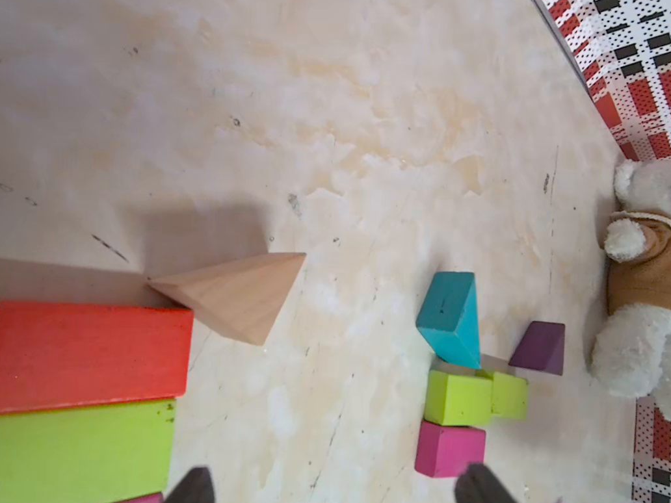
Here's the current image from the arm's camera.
How far ahead along the tool axis is the tan triangle located at 238,295 from the TCP, in m? Roughly is fine.
Answer: 0.07 m
How far to the left or right of where the gripper is pointing is the tan triangle located at 238,295, in m? Roughly is fine.
Answer: left 0.03 m
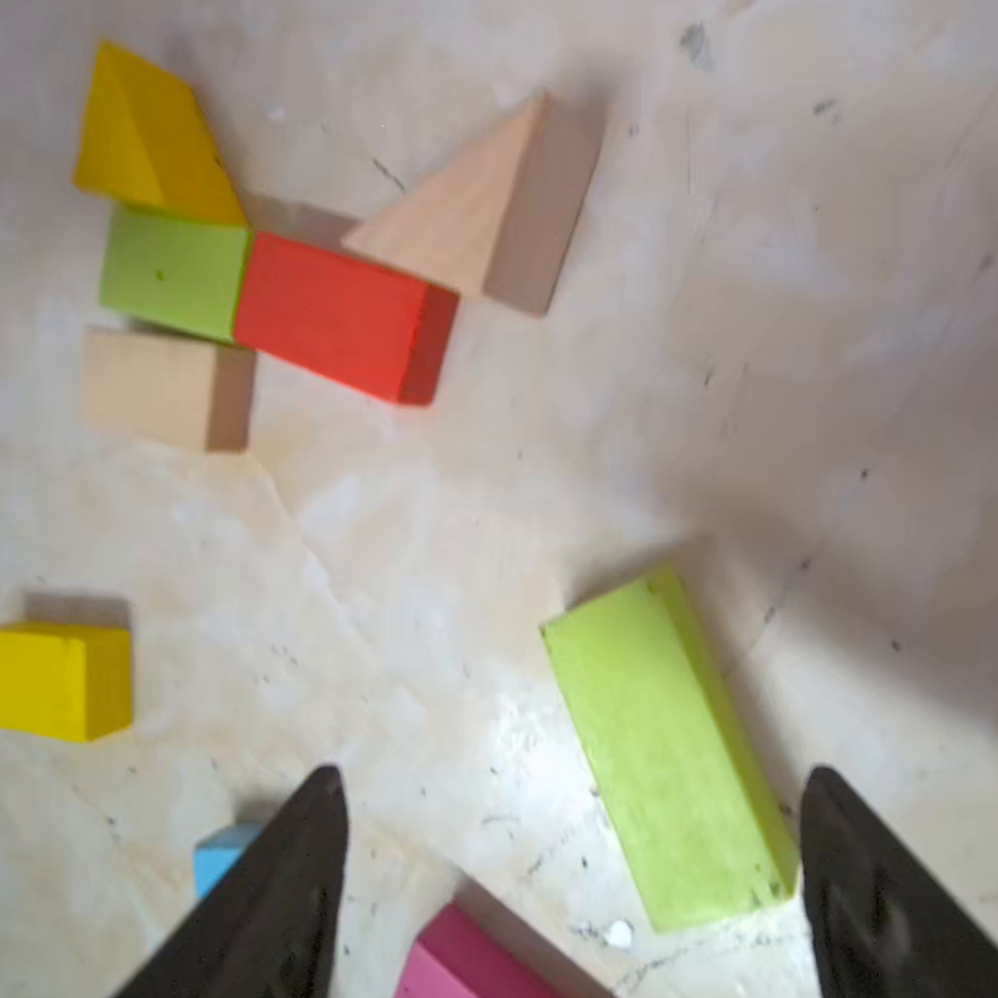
How far ahead along the tool axis is the loose lime block located at 666,756 from the TCP, in m? Roughly is fine.
Answer: 0.03 m
How far to the left or right of where the gripper is pointing is the loose lime block located at 666,756, in m? Roughly is fine.
Answer: right 0.02 m
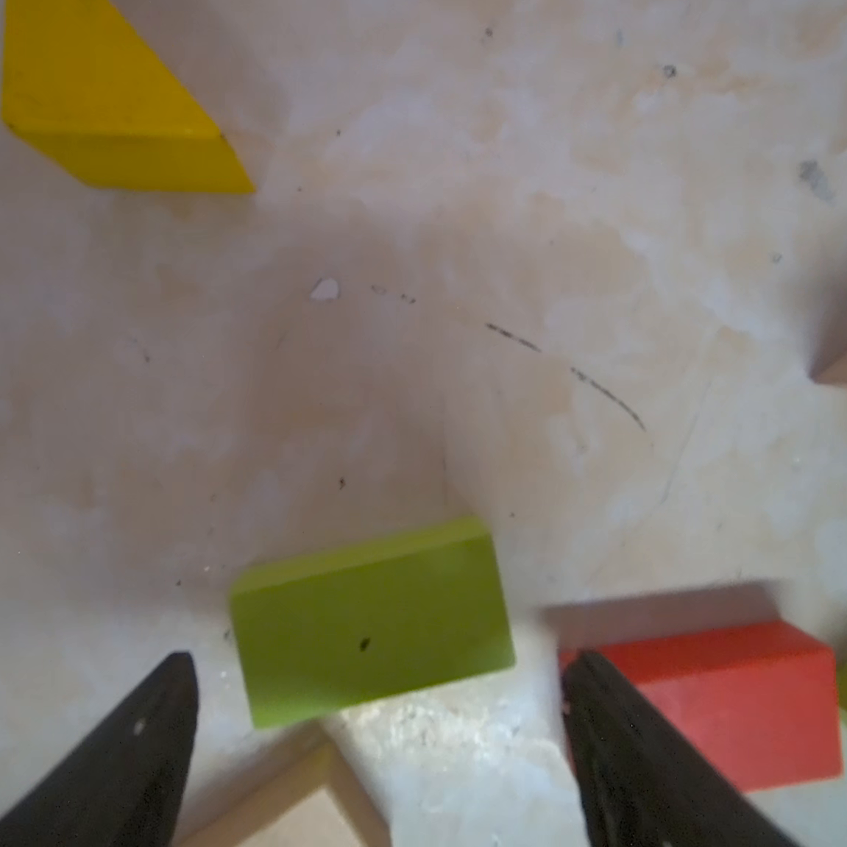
How far ahead along the tool axis is the yellow triangle from the TCP, in m? Roughly is fine.
Answer: 0.05 m
How far to the left or right of where the gripper is pointing is the yellow triangle, in m? Roughly is fine.
Answer: left 0.05 m
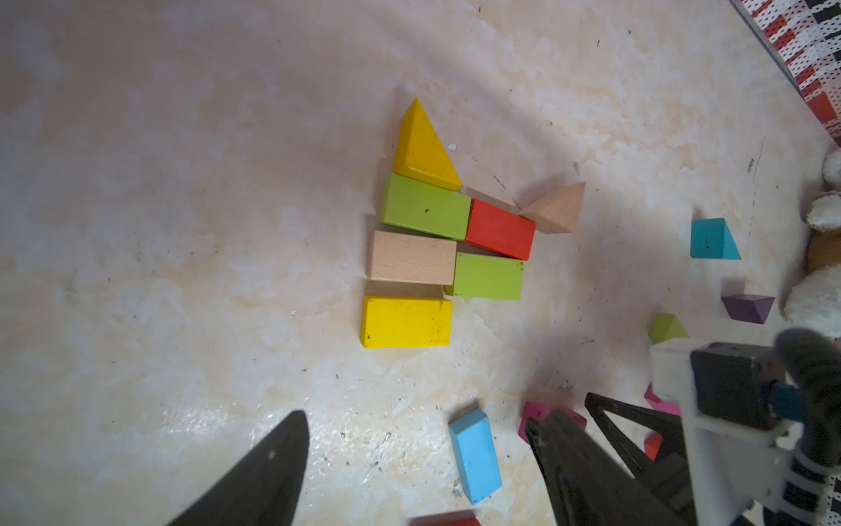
How far ahead along the tool axis is the tan triangle located at 558,210 from the TCP, in m? Roughly is fine.
Answer: 0.15 m
How far to the left or right of where the gripper is pointing is the tan triangle located at 558,210, in m? Roughly is fine.
Answer: right 0.10 m
